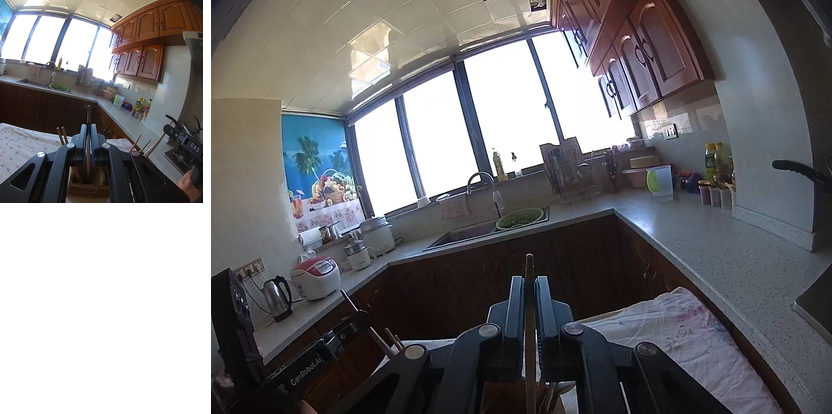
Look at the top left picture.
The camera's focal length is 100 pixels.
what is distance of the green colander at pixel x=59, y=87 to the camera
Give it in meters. I'd say 1.272 meters.
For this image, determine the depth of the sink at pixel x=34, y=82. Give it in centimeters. Approximately 125.5 centimeters.
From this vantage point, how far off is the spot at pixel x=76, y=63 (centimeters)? Its depth is about 172.3 centimeters.
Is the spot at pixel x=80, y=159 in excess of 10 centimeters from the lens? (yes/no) No.
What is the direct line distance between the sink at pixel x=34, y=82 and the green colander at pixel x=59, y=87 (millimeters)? 483 millimeters or so.
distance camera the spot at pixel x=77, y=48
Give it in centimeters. The spot at pixel x=77, y=48 sits about 164.1 centimeters away.
